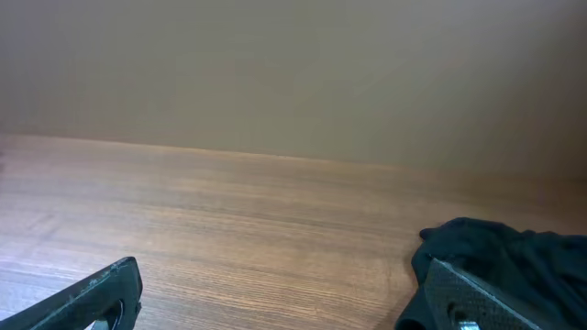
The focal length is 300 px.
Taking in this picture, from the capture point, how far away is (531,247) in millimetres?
300

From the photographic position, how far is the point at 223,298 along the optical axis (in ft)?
1.01

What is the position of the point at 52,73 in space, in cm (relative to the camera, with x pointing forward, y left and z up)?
(64.6, 52.2, 19.8)

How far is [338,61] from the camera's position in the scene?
539mm

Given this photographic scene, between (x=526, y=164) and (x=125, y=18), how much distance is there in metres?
0.82

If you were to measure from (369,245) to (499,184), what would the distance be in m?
0.33

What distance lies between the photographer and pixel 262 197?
489mm

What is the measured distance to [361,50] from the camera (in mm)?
525

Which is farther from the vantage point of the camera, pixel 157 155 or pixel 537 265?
pixel 157 155

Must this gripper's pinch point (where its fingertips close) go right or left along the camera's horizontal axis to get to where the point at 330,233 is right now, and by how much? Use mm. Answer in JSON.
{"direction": "right", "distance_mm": 55}

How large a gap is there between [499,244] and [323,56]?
1.295ft

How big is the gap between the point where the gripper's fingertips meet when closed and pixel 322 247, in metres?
0.30

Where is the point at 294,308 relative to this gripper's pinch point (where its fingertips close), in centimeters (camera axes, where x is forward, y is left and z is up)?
(20.4, -0.4, -11.1)

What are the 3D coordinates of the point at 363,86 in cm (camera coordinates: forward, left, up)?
(55.4, -13.6, 14.4)

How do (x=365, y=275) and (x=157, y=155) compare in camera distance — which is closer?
(x=365, y=275)

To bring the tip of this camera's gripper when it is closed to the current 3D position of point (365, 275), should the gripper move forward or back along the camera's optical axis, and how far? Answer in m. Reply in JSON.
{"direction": "forward", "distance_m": 0.246}

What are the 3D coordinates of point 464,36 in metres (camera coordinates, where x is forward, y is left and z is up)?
(0.489, -0.288, 0.212)

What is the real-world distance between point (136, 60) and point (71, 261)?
1.362 feet

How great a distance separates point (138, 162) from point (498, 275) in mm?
609

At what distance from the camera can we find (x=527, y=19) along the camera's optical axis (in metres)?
0.47

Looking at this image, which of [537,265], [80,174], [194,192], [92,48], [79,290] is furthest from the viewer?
[92,48]

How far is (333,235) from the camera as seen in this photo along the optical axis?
1.333 feet

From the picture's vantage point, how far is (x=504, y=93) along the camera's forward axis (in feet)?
1.71

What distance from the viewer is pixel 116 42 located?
0.59 meters

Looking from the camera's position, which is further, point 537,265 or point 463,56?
point 463,56

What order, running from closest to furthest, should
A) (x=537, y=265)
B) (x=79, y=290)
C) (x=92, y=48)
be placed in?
(x=79, y=290)
(x=537, y=265)
(x=92, y=48)

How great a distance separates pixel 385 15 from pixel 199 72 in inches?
14.18
